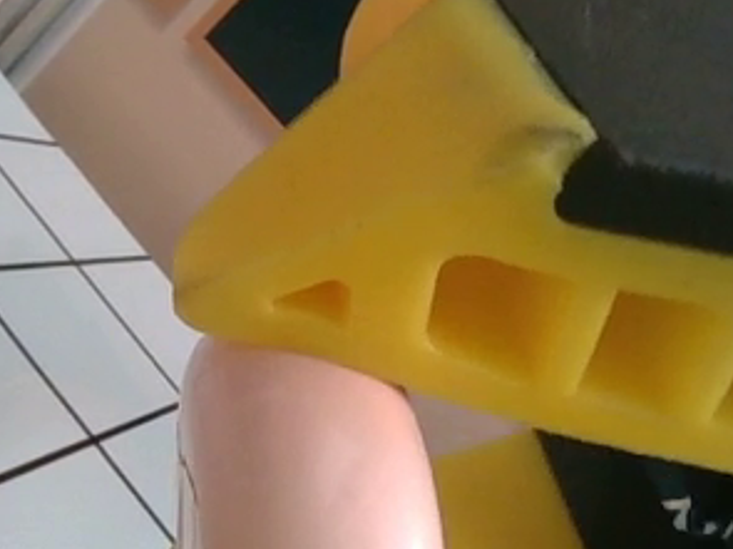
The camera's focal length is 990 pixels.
[request] Which sits further from the lens, point (60, 336) or the pale pink charging case at (314, 525)?
[reply] point (60, 336)
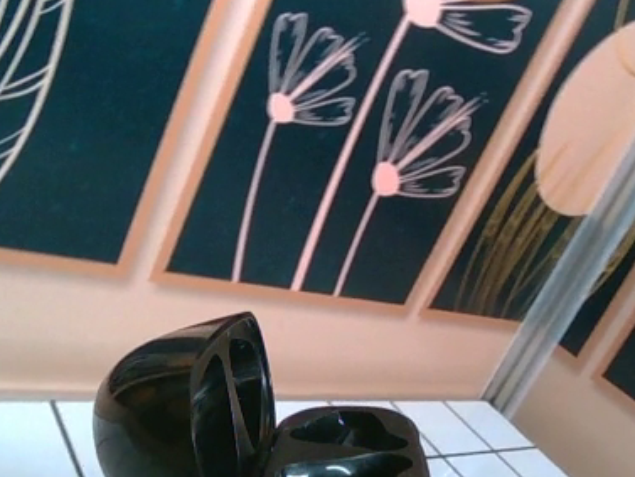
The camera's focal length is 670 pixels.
[request] Which sits further from the lens, point (329, 452) or point (240, 282)?
[reply] point (240, 282)
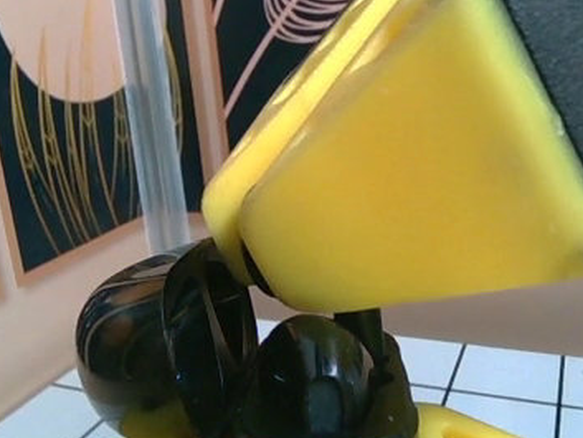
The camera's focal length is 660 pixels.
[request] Which sits further from the lens, the aluminium post at (131, 15) or the black charging case at (321, 420)?
[reply] aluminium post
